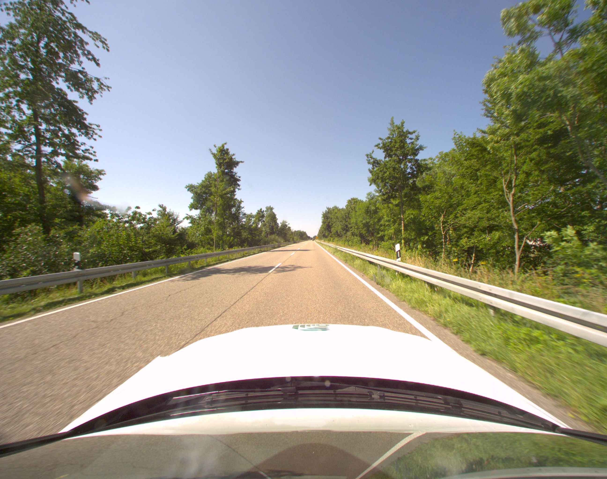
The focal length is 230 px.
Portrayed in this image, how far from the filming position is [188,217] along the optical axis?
115ft

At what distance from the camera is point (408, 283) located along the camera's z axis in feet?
20.2

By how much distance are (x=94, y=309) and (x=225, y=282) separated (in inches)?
141

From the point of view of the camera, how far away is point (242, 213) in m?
54.7

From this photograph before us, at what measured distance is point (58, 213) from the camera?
10960mm

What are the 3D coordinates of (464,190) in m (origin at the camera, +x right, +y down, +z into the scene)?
(8.18, -2.45, 11.87)

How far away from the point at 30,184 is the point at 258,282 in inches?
540

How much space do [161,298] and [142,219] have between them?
1641cm

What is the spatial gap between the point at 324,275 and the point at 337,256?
993 cm

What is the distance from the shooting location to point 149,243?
21075 mm

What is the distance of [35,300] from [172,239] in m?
15.5

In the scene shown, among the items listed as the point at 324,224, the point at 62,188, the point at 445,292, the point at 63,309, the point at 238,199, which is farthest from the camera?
the point at 324,224

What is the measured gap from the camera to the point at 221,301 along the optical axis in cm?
562

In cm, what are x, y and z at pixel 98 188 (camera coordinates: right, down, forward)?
(-2505, -583, 2719)

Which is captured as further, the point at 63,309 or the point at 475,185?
the point at 475,185

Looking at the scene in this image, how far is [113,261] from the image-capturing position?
1240cm

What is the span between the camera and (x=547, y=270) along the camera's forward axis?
19.3 ft

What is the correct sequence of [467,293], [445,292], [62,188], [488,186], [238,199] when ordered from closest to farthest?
[467,293] < [445,292] < [488,186] < [62,188] < [238,199]

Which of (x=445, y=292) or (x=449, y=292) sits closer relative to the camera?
(x=445, y=292)

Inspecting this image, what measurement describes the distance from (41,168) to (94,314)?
11.1 meters

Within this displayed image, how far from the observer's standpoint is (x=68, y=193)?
24.8m

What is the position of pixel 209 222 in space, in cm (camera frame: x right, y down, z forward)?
(-1508, -240, 3488)

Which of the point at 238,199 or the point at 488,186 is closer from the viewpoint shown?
the point at 488,186
